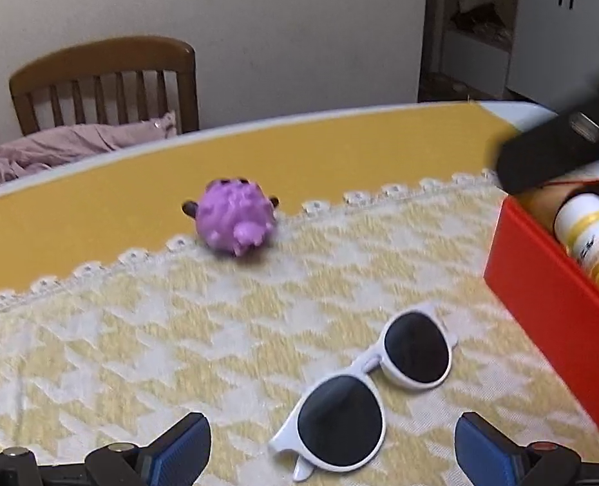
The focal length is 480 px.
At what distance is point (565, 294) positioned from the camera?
22.5 cm

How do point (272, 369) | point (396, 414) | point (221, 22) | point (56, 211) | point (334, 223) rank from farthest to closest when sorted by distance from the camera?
point (221, 22)
point (56, 211)
point (334, 223)
point (272, 369)
point (396, 414)

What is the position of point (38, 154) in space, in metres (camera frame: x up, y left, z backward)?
(0.188, 0.512, -0.841)

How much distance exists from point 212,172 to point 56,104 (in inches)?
30.60

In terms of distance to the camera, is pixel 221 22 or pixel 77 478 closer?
pixel 77 478

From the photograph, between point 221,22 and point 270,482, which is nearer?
point 270,482

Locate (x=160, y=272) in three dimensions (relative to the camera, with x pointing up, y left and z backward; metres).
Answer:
(-0.018, 0.094, -0.318)

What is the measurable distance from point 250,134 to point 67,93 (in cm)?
72.9

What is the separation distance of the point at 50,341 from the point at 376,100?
1.236m

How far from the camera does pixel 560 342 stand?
0.768 ft

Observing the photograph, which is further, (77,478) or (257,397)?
(257,397)

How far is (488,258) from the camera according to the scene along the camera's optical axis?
299 mm

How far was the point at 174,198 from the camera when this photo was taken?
1.294ft

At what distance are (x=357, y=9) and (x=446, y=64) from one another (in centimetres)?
204.3

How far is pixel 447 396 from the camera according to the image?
23.1 centimetres

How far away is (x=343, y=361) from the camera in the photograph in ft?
0.829

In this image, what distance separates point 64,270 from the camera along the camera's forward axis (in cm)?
32.4

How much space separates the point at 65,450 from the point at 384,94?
1306 mm

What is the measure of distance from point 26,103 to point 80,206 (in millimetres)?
754

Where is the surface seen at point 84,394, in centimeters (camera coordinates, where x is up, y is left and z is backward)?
(-7.9, 12.0, -23.6)

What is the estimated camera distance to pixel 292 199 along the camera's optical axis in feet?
1.259

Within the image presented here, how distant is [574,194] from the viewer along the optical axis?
29.8cm

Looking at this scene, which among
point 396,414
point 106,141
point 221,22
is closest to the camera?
point 396,414
